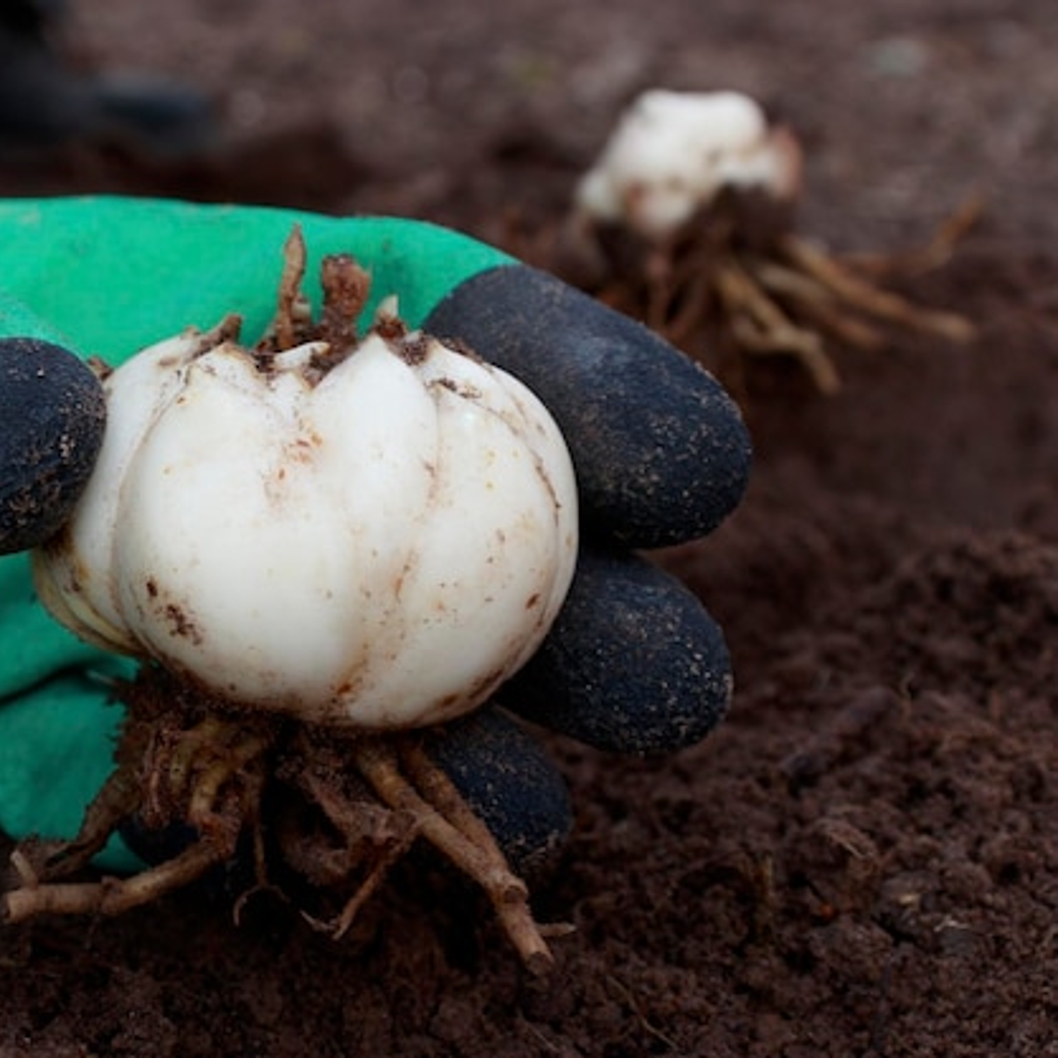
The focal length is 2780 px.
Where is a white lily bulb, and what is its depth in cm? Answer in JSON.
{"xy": [323, 526], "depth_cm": 38.0}
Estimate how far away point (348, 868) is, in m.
0.394
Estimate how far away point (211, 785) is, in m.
0.396
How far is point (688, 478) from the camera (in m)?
0.405
